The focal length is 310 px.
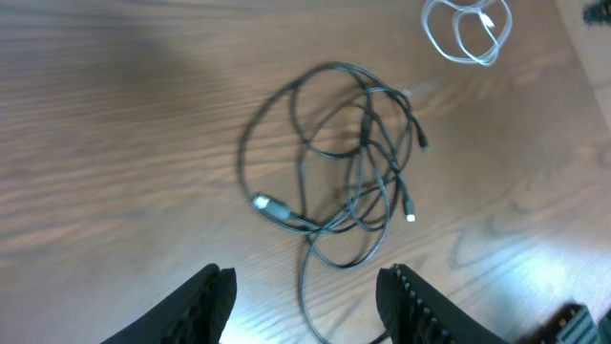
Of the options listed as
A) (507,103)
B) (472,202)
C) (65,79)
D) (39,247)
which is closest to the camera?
(39,247)

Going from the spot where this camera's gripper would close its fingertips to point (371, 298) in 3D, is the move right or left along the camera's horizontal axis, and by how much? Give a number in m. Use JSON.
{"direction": "right", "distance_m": 0.080}

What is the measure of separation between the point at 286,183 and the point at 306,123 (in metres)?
0.082

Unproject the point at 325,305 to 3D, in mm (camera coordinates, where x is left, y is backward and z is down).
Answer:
(-20, -358, 154)

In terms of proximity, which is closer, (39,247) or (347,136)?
(39,247)

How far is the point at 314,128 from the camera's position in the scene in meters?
0.393

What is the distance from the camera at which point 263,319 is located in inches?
12.94

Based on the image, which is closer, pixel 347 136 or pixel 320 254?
pixel 320 254

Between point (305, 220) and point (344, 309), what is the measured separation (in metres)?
0.115

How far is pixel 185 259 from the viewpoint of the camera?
1.016ft

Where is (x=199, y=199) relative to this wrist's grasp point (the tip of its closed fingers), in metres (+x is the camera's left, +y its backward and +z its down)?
(0.113, -0.229, -0.006)

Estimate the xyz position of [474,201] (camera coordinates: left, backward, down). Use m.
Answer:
(-0.260, -0.482, 0.045)

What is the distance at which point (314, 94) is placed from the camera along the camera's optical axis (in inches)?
15.83

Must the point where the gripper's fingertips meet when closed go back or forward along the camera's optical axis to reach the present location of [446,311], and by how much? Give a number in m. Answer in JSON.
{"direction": "back", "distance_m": 0.030}

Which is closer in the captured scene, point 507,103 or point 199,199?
point 199,199

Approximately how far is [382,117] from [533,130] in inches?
13.61

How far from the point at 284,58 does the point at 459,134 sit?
0.304 m

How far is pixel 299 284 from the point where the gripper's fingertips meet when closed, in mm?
272

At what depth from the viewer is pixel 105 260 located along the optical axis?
0.283 metres

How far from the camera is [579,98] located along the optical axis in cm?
66.1

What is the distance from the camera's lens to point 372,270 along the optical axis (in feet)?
1.281

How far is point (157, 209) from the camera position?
30.7cm

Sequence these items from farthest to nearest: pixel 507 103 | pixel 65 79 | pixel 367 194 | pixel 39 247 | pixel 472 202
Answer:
pixel 507 103 → pixel 472 202 → pixel 367 194 → pixel 65 79 → pixel 39 247

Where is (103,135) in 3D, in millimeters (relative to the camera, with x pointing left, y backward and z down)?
(199, -300, -36)

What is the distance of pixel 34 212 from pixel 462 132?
550 millimetres

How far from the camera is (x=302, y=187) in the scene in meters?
0.372

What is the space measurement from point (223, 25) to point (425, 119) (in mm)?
313
